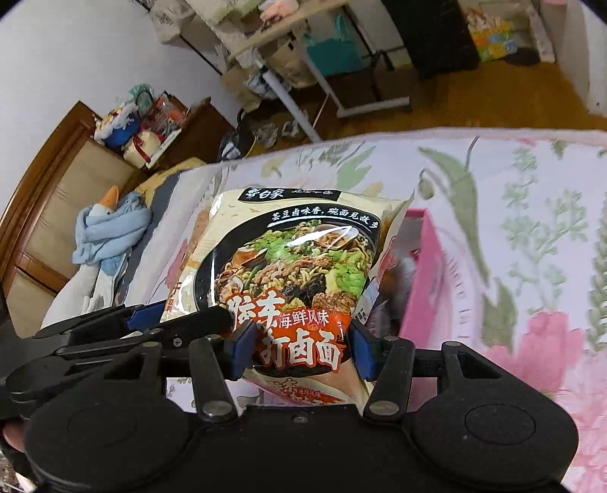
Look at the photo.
**If you stretched a string from the spot at 115,247 straight to the spot at 397,282, how long would it be? A rough figure will do. Tell me briefly.**
~98 cm

**Do you think the spot at 397,282 or the spot at 266,101 is closer to the camera? Tell me briefly.**
The spot at 397,282.

**Measure the straight-line distance from the spot at 266,101 to the spot at 238,193. A rough figure will do. Tell me briefly.**
Around 176 cm, point to point.

